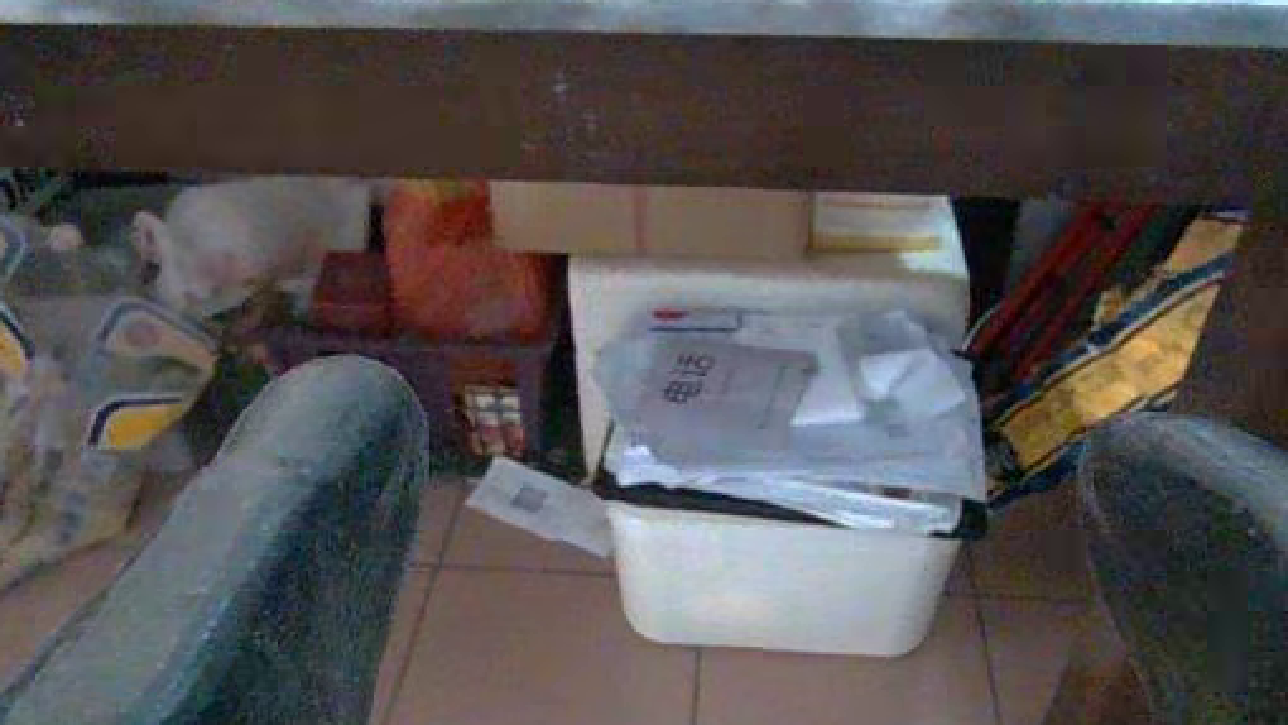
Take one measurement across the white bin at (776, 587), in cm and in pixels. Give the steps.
True span ≈ 28.0 cm
Opposite edges: (618, 570), (934, 604)
Span in the image = √((934 - 618)² + (604 - 570)²) = 318 px
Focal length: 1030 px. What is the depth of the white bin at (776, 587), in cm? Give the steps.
Depth = focal length · true span / span in the image = 1030 · 28.0 / 318 = 90.7 cm
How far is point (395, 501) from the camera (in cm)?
9.2
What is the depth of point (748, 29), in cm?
36.4
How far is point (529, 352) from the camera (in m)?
1.069
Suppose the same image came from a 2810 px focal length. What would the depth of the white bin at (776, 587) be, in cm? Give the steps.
Depth = focal length · true span / span in the image = 2810 · 28.0 / 318 = 247.4 cm
